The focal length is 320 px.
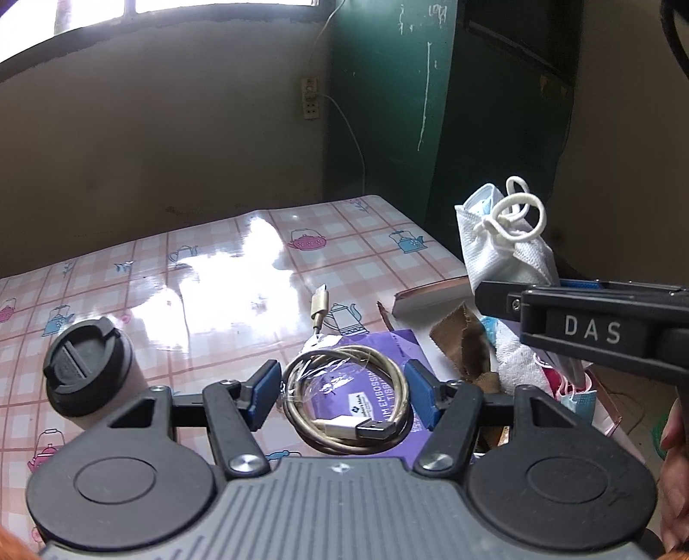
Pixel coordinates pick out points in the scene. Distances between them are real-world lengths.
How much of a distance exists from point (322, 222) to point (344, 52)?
0.76 metres

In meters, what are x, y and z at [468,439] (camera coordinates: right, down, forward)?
(0.030, 0.035, 0.068)

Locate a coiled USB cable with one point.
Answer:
(345, 401)

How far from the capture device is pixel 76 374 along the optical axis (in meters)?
0.16

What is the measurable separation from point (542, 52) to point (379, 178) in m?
0.83

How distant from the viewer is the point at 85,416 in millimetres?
162

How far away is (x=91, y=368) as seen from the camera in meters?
0.17

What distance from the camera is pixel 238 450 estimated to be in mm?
64

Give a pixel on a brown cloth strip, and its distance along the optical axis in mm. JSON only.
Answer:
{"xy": [465, 345], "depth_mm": 297}

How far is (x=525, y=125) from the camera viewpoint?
81.8cm

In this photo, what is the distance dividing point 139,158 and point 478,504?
1.17 m

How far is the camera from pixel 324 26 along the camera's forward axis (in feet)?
2.86

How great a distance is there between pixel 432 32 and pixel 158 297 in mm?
819

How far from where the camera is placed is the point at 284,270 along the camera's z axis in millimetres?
467

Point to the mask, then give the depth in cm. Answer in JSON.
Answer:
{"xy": [500, 241], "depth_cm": 14.6}

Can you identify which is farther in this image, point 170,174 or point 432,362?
point 170,174

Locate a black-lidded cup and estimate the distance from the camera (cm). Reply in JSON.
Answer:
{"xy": [86, 366], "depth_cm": 17.0}

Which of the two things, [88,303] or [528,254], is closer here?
[528,254]

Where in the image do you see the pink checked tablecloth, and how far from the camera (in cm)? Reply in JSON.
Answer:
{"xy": [215, 267], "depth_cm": 45.9}

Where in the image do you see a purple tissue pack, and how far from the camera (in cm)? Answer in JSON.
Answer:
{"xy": [370, 388], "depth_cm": 23.2}

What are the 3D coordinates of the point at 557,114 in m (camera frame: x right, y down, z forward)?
(0.797, -0.669, 0.865)

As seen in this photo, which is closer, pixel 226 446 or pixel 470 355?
pixel 226 446

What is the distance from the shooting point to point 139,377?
214mm
